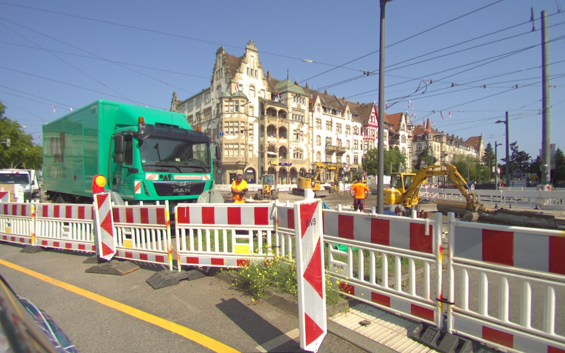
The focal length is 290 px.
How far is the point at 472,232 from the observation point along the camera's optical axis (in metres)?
11.9

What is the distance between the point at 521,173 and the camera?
3179 centimetres

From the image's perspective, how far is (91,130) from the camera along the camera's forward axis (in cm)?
797

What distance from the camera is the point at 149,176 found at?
22.2 feet

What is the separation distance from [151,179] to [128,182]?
0.48 metres

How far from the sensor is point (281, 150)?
55.2 meters

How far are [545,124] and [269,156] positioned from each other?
39.0m

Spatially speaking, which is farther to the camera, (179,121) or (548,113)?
(548,113)

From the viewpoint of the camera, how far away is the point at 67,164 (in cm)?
941

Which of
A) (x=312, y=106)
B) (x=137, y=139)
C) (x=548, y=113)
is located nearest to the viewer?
(x=312, y=106)

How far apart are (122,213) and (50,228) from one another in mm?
6968

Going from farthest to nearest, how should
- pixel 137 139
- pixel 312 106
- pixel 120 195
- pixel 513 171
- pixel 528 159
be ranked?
pixel 513 171 → pixel 528 159 → pixel 137 139 → pixel 120 195 → pixel 312 106

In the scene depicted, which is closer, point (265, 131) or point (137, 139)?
point (137, 139)

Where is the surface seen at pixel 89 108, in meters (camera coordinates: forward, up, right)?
(7.82, 1.72, -5.04)

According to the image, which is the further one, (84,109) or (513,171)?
(513,171)

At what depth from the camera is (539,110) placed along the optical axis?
21.0m

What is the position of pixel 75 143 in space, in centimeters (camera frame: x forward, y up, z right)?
(878, 92, -607)

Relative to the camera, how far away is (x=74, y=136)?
8.94 metres

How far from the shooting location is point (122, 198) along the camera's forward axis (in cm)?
679

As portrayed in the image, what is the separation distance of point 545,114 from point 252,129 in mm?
38813

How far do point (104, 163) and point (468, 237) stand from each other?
40.1ft

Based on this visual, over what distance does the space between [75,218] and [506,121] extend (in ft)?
130

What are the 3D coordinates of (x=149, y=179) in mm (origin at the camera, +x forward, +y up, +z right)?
(6735, -99, -2958)
